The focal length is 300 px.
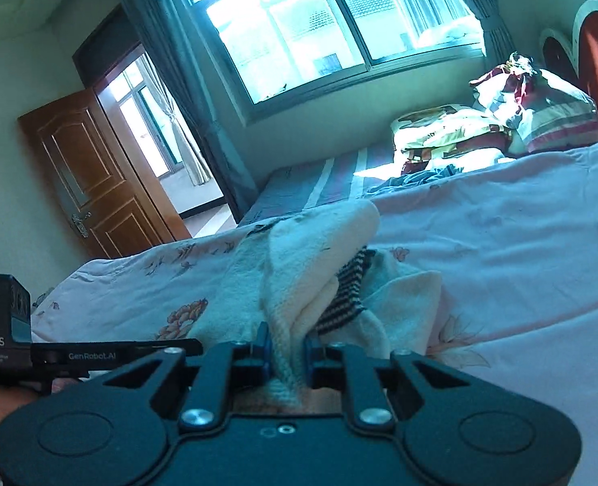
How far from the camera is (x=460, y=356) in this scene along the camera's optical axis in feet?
0.61

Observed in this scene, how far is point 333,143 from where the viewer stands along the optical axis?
181.9 centimetres

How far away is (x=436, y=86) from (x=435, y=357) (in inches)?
70.03

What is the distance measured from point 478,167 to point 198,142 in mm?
1815

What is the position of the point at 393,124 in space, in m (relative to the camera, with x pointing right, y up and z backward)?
(0.516, 0.653, -1.504)

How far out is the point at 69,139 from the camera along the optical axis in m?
1.75

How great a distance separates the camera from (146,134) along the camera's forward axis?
3.76 meters

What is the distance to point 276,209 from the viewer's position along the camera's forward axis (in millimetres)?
1417

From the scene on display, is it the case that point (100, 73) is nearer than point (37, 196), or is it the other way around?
point (37, 196)

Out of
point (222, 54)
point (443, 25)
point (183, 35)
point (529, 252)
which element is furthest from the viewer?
point (222, 54)

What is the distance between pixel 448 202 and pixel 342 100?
1.54 metres

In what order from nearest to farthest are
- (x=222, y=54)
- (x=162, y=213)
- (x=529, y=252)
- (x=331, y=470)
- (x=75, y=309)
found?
1. (x=331, y=470)
2. (x=529, y=252)
3. (x=75, y=309)
4. (x=222, y=54)
5. (x=162, y=213)

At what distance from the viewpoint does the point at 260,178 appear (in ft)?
6.80

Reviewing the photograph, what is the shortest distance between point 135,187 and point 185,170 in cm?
181.2

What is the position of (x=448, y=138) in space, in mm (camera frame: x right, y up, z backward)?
(604, 431, -1066)

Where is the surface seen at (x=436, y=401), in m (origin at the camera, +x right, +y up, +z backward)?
(0.032, -0.035, -0.056)

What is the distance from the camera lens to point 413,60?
1461mm

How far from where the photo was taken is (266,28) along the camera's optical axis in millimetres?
1639

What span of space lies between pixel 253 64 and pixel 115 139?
1.36m

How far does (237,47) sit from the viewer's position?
1.73 metres

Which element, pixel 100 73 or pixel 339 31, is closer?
pixel 339 31

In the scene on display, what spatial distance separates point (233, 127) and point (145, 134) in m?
2.66
